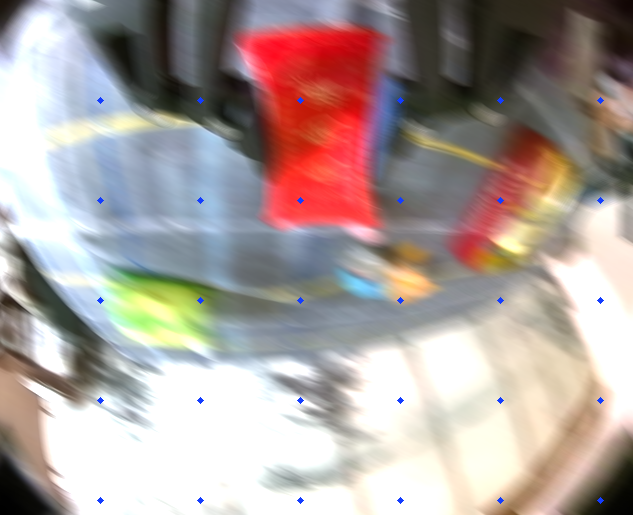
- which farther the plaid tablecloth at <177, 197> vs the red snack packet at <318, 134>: plaid tablecloth
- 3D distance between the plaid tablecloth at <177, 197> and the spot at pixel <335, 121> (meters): 0.17
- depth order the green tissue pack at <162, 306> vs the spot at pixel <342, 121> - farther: green tissue pack at <162, 306>
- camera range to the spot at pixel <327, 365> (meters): 1.00
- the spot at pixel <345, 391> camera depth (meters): 0.92
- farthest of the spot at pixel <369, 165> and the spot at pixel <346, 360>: spot at pixel <346, 360>
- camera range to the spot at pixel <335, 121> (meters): 0.09
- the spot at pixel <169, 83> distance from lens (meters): 0.05
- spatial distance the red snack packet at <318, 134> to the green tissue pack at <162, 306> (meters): 0.26
